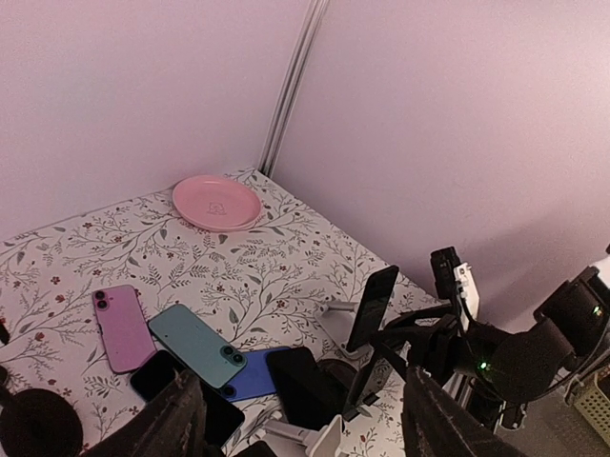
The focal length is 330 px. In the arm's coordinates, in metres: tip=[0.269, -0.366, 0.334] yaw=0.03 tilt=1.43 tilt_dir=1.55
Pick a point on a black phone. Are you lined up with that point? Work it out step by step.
Black phone: pixel (379, 283)
Going straight down, the gripper lands: below the image
Error right in the image: about 0.176 m
Error up in the image: about 0.276 m
Image right, in the arm's axes = (cos(yaw), sin(yaw)) = (cos(0.03), sin(0.03)) = (1.000, 0.030)
Image up, in the arm's axes = (-sin(yaw), cos(yaw)) = (-0.030, 1.000)
Move = error right * image right + error up * image up = 0.176 * (1.000, 0.030) + 0.276 * (-0.030, 1.000) = (0.168, 0.281) m
Target = tip + move = (0.269, -0.366) + (0.168, 0.281) = (0.437, -0.085) m
Length of the move = sqrt(0.168^2 + 0.281^2) = 0.327 m
Lined up (within 0.02 m)? 0.327 >= 0.02, so no
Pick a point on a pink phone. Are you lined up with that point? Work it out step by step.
Pink phone: pixel (126, 335)
Going straight down, the gripper lands: below the image
Error right in the image: about -0.150 m
Error up in the image: about 0.189 m
Image right, in the arm's axes = (cos(yaw), sin(yaw)) = (cos(0.03), sin(0.03)) = (1.000, 0.030)
Image up, in the arm's axes = (-sin(yaw), cos(yaw)) = (-0.030, 1.000)
Move = error right * image right + error up * image up = -0.150 * (1.000, 0.030) + 0.189 * (-0.030, 1.000) = (-0.156, 0.184) m
Target = tip + move = (0.269, -0.366) + (-0.156, 0.184) = (0.113, -0.182) m
Length of the move = sqrt((-0.156)^2 + 0.184^2) = 0.241 m
Lined up (within 0.02 m)? 0.241 >= 0.02, so no
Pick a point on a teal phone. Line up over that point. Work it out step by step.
Teal phone: pixel (202, 349)
Going straight down, the gripper lands: below the image
Error right in the image: about -0.040 m
Error up in the image: about 0.197 m
Image right, in the arm's axes = (cos(yaw), sin(yaw)) = (cos(0.03), sin(0.03)) = (1.000, 0.030)
Image up, in the arm's axes = (-sin(yaw), cos(yaw)) = (-0.030, 1.000)
Move = error right * image right + error up * image up = -0.040 * (1.000, 0.030) + 0.197 * (-0.030, 1.000) = (-0.046, 0.196) m
Target = tip + move = (0.269, -0.366) + (-0.046, 0.196) = (0.223, -0.170) m
Length of the move = sqrt((-0.046)^2 + 0.196^2) = 0.201 m
Lined up before the move (within 0.02 m)? 0.201 >= 0.02, so no
